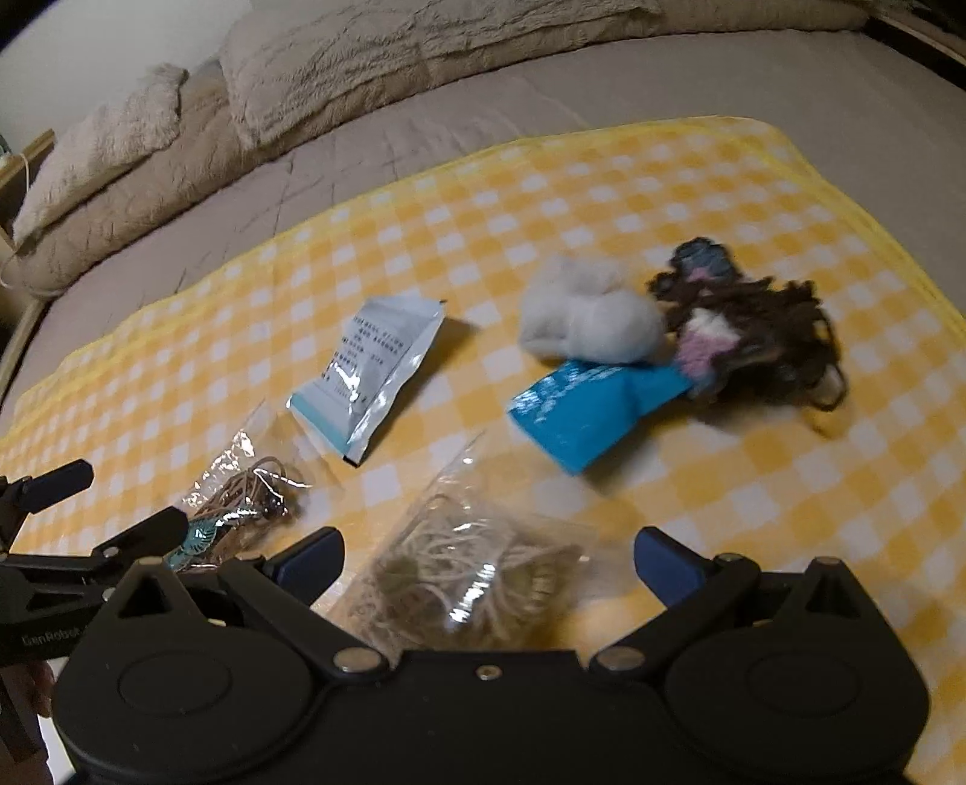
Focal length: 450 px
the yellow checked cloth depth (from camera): 28.8 centimetres
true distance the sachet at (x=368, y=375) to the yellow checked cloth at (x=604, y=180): 21.9 centimetres
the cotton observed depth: 18.1 centimetres
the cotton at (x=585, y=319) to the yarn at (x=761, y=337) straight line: 7.3 centimetres
